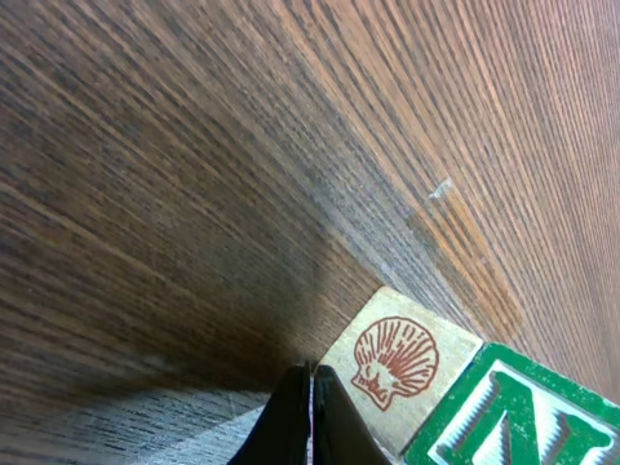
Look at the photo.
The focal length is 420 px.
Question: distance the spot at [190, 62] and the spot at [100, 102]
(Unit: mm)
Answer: 16mm

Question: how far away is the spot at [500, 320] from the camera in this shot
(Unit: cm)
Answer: 15.7cm

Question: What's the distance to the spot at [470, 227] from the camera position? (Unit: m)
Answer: 0.127m

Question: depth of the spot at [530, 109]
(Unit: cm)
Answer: 12.8cm

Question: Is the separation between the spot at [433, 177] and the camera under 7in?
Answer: yep

